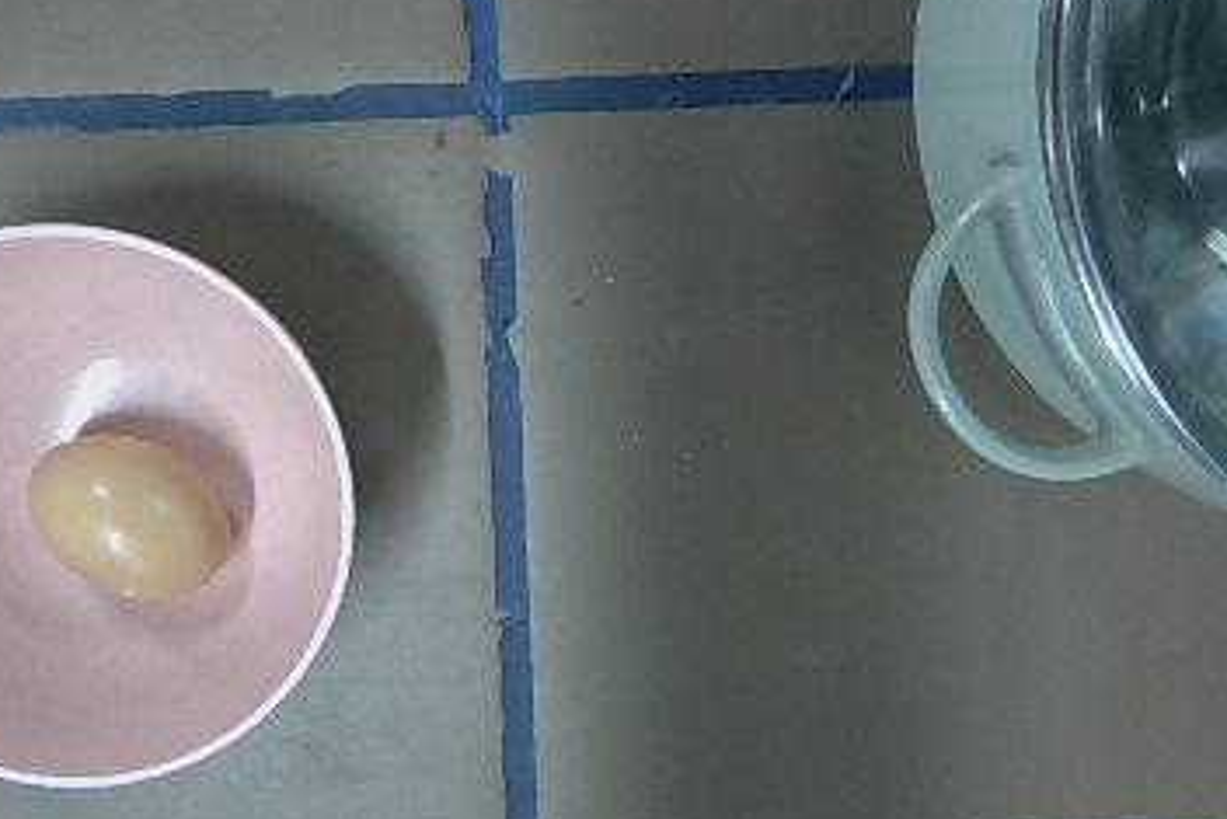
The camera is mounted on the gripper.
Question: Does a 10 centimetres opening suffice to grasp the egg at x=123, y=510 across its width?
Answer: yes

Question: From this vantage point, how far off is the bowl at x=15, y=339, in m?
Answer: 0.467 metres

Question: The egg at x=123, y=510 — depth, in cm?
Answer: 44.9 centimetres

